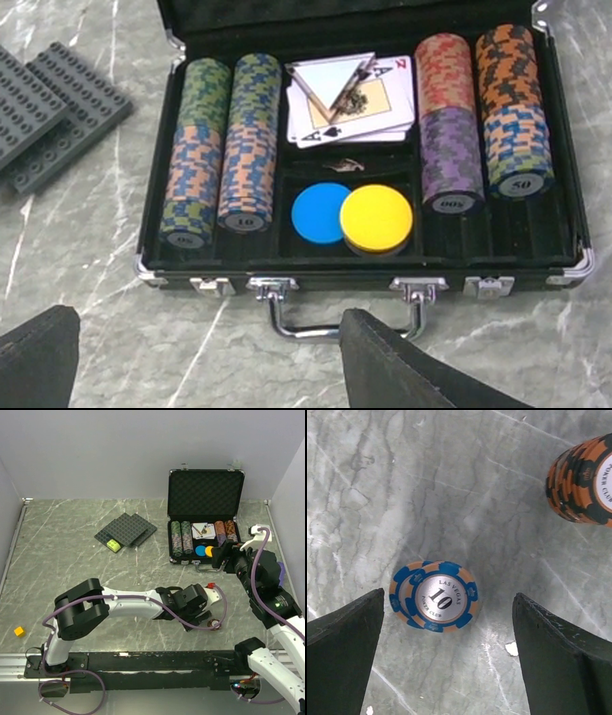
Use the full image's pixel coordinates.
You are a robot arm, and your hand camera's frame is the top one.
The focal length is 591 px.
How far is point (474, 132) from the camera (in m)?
0.403
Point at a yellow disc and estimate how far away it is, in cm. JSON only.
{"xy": [376, 219], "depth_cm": 41.4}
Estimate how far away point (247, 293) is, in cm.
43.9
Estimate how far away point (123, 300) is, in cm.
46.3
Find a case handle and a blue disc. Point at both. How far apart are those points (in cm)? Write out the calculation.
Case handle: at (322, 328), depth ≈ 40.3 cm
Blue disc: at (319, 213), depth ≈ 43.7 cm
Gap across the image ≈ 8.1 cm
Depth gap = 43.7 - 40.3 = 3.4 cm
Straight-line distance = sqrt(gap across the image^2 + depth gap^2) = sqrt(8.1^2 + 3.4^2) = 8.8 cm
